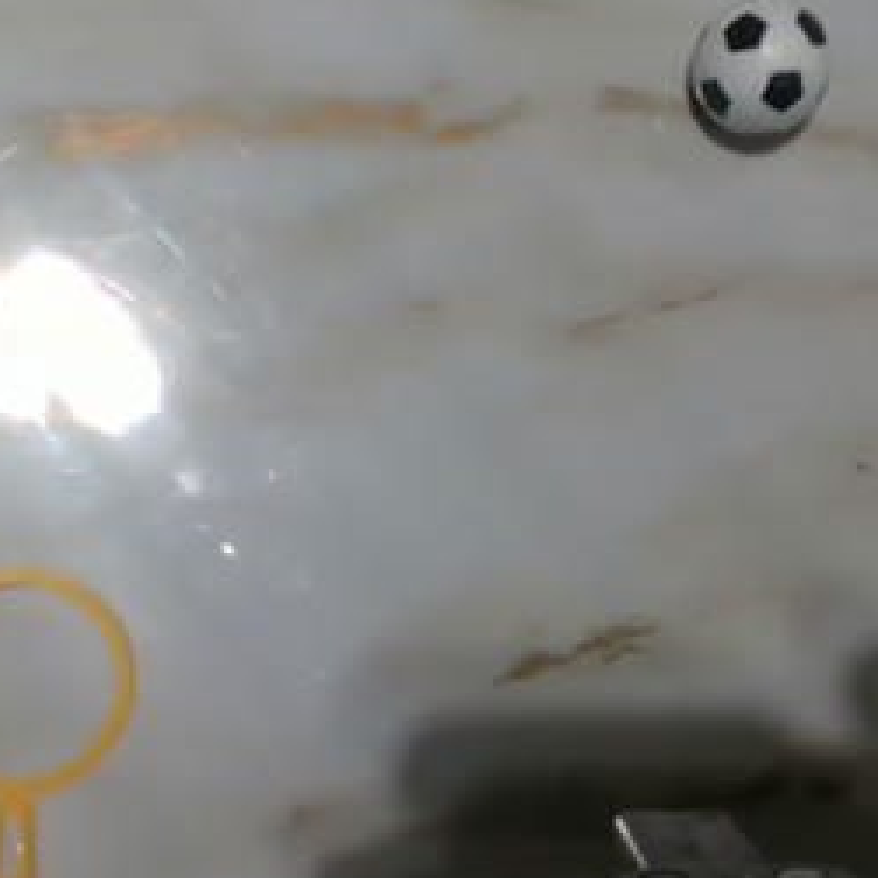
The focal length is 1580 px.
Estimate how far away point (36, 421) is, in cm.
41.4
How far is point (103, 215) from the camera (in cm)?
41.7
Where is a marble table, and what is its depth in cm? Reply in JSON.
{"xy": [484, 452], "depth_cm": 42.5}
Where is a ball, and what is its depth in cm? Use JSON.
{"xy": [760, 68], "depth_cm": 40.4}
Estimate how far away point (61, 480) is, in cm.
41.4
